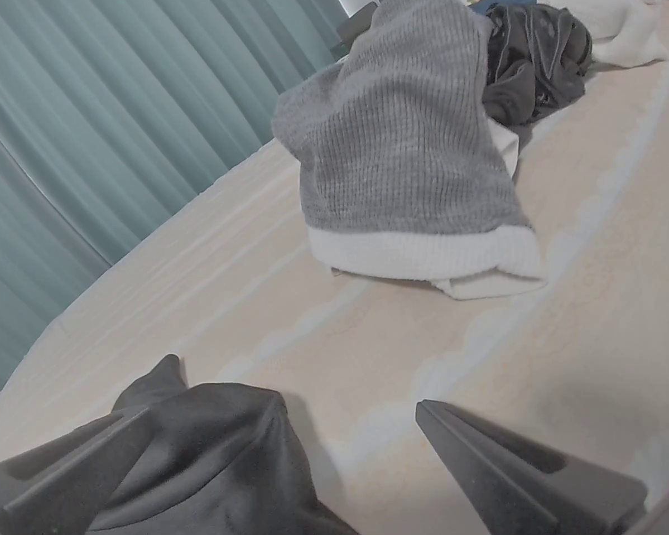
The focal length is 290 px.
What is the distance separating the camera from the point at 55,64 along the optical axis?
0.72 m

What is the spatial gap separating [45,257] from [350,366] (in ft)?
5.76

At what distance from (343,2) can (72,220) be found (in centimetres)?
170.5

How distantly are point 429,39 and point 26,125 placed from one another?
1667mm

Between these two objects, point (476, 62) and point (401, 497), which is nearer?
point (401, 497)

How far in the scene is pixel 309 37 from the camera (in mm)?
1166

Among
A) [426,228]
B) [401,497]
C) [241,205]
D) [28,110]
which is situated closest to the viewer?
[401,497]

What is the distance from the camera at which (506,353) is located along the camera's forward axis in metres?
0.10

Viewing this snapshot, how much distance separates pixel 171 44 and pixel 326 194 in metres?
1.38

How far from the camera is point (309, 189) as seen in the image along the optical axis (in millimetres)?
200

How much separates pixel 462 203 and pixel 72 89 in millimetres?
1567

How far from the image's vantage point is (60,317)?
86.2 centimetres

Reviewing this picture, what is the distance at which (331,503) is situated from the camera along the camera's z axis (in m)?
0.08

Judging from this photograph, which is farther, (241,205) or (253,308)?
(241,205)

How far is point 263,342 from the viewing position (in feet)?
0.54

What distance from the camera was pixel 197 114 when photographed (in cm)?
110.6

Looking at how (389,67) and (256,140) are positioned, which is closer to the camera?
(389,67)

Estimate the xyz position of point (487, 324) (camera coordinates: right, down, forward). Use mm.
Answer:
(62, 23, 112)

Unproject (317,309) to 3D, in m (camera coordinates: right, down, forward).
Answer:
(-0.010, 0.025, 0.167)

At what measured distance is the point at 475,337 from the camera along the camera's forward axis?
0.11 meters

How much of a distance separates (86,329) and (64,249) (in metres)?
1.12

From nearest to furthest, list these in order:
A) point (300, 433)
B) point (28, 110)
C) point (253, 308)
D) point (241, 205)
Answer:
point (300, 433), point (253, 308), point (241, 205), point (28, 110)

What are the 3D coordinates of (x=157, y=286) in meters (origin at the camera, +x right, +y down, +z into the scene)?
(-0.252, 0.028, 0.362)
